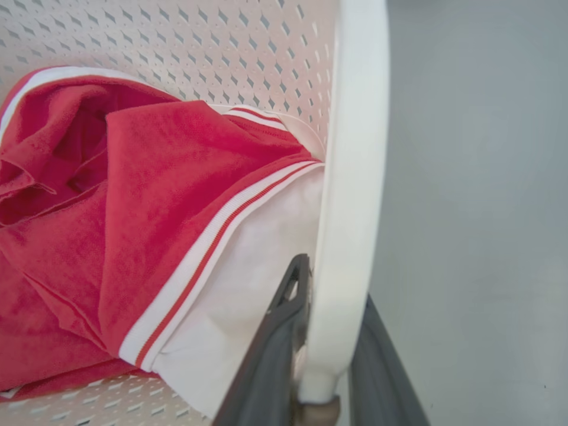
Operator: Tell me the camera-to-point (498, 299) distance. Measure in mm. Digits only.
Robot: 312
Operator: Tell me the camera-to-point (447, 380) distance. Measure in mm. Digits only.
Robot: 302
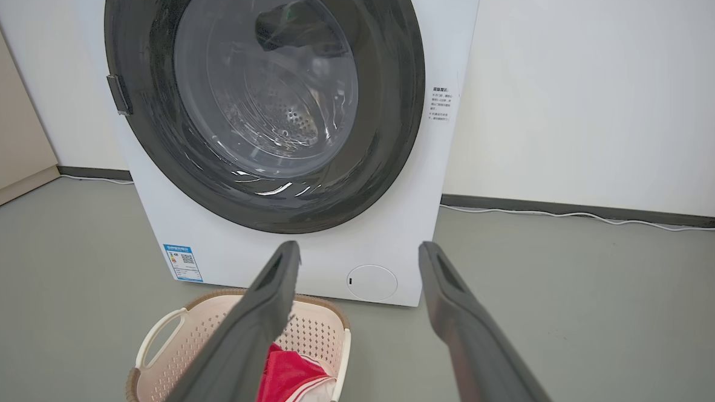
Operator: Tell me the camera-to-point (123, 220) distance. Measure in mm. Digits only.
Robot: 1105
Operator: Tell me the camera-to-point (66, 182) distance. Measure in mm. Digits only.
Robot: 1443
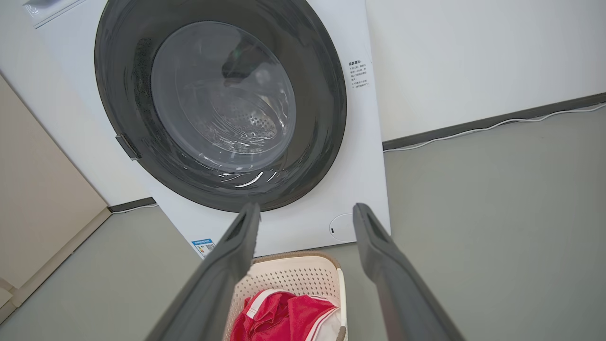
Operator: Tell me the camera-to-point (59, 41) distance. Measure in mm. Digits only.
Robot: 466
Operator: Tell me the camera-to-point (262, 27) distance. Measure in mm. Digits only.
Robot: 405
